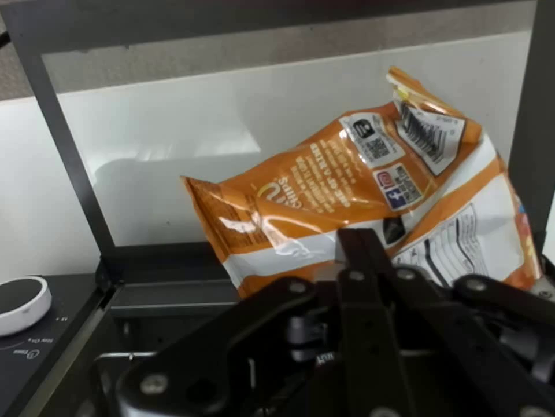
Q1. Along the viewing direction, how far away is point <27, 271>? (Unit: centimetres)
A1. 33.7 centimetres, roughly.

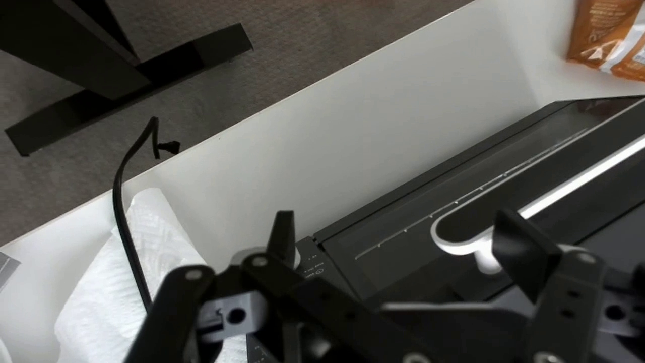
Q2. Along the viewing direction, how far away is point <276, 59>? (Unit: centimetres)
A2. 110.6 centimetres, roughly.

